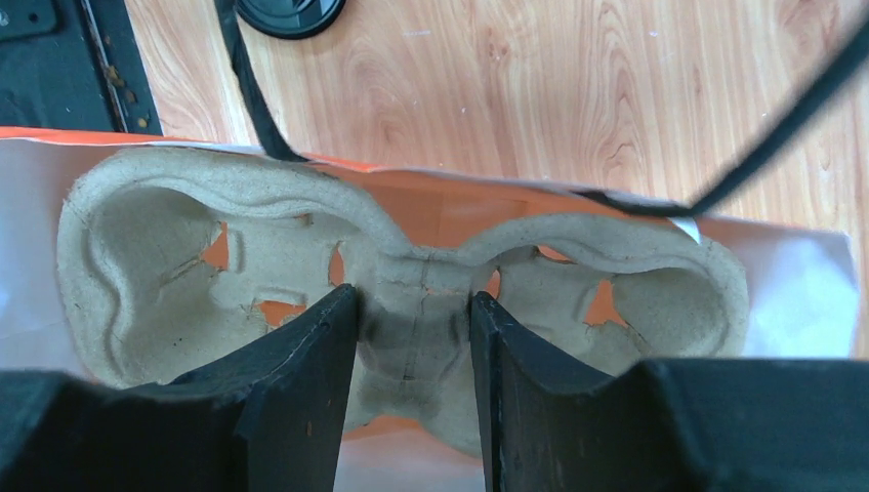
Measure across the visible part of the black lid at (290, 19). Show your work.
Real span ≈ 6.4 cm
Edges: (245, 19), (334, 19)
Span in the image = 334 - 245 = 89 px
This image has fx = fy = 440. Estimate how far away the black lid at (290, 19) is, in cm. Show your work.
Depth = focal length * real span / span in the image = 440 * 6.4 / 89 = 31.6 cm
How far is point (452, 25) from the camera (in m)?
0.35
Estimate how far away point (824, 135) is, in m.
0.39
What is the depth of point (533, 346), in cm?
9.3
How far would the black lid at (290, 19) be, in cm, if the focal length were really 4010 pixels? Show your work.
Depth = focal length * real span / span in the image = 4010 * 6.4 / 89 = 288.4 cm
